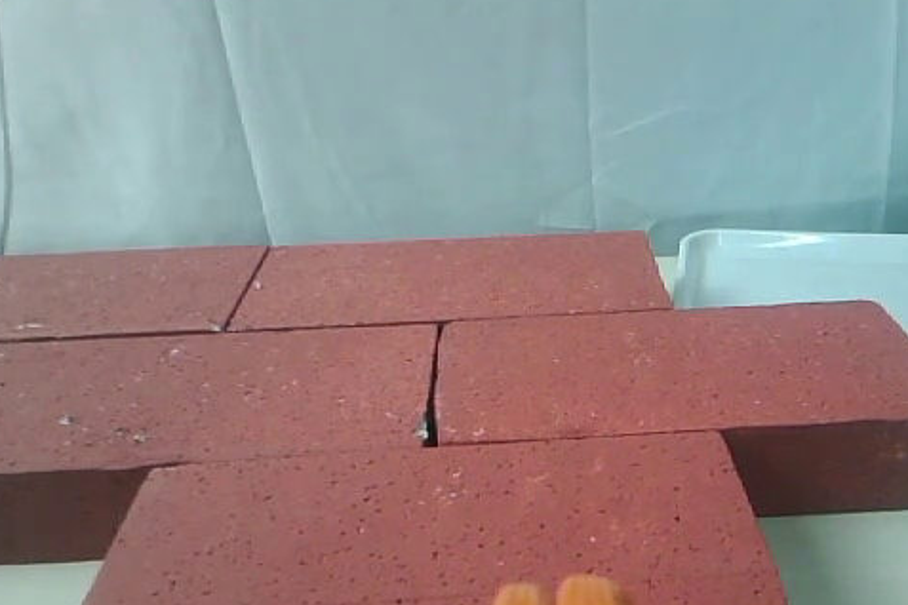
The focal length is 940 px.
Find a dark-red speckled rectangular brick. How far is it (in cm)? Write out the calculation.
Location: (358, 556)
Edge pixels: (98, 576), (759, 530)
Apparent size = sqrt((759 - 98)**2 + (576 - 530)**2) = 663 px
Physical size ~ 23.5 cm
Distance = focal length * physical size / apparent size = 940 * 23.5 / 663 = 33.3 cm
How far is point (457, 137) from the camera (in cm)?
69.5
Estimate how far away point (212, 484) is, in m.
0.376
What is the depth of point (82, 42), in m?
0.660
